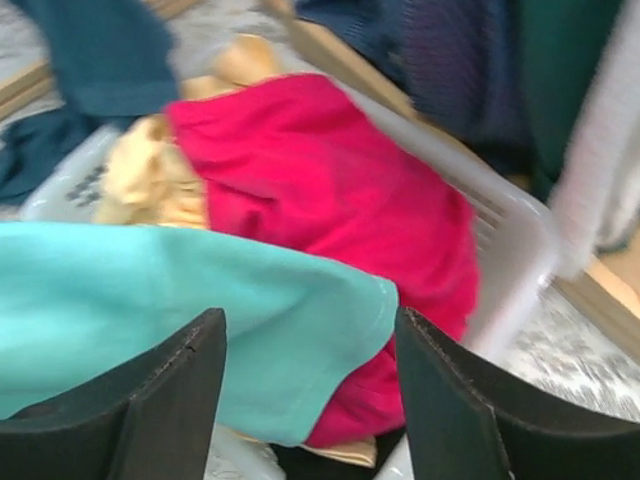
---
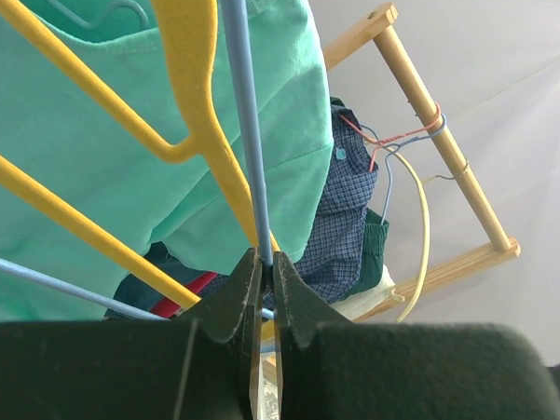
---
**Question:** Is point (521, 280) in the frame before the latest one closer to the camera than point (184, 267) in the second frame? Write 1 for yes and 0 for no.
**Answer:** 1

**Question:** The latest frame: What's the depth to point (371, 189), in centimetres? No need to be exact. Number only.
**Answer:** 55

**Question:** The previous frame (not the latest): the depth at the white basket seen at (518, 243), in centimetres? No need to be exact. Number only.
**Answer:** 36

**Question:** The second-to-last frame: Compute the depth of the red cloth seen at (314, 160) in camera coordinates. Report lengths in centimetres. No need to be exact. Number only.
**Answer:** 32

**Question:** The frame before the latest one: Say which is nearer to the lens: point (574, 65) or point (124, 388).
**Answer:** point (124, 388)

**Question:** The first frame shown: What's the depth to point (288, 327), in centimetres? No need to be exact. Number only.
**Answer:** 21

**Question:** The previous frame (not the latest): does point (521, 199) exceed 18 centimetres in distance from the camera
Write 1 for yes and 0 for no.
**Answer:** 1

